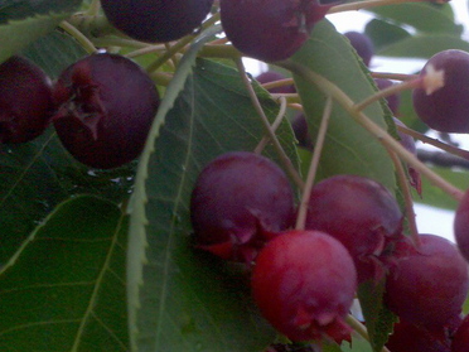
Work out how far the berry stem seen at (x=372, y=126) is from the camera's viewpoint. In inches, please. Depth: 5.0 inches.
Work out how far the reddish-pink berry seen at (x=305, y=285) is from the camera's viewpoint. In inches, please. Depth: 4.4 inches.
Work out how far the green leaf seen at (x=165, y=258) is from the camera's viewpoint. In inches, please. Depth: 4.6 inches.
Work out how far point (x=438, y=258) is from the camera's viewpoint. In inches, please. Depth: 5.1 inches.
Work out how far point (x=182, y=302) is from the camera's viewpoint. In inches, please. Depth: 4.5 inches.
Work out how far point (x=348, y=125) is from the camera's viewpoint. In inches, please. Depth: 5.2 inches.
